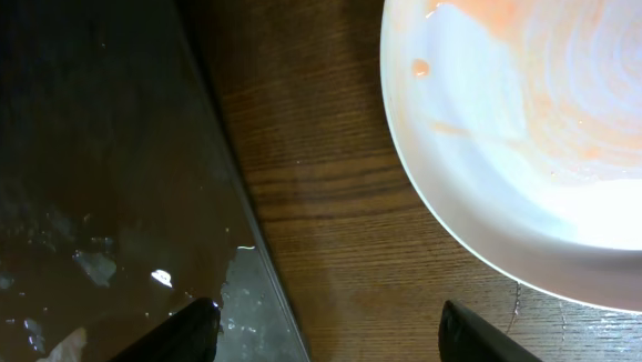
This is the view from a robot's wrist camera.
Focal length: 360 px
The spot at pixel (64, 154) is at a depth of 0.21 meters.
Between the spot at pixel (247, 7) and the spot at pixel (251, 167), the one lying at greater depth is the spot at pixel (251, 167).
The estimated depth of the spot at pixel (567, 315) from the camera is 0.16 meters.
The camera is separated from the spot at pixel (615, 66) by 0.12 meters.
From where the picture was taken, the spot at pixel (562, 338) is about 0.16 meters away.
